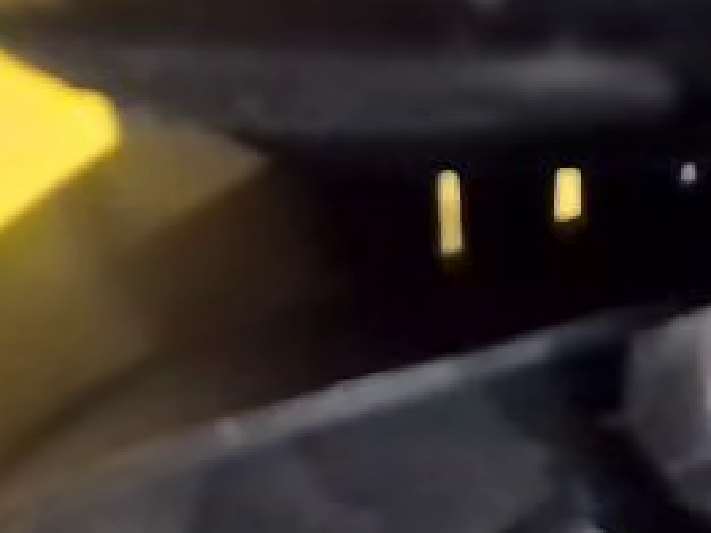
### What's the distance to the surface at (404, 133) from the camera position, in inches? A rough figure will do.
3 in

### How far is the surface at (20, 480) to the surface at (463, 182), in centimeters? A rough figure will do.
6 cm

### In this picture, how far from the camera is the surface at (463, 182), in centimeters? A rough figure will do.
10 cm

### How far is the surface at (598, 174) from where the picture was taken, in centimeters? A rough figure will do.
9 cm

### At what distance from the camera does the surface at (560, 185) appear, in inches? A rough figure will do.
4 in

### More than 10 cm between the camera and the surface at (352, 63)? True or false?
false

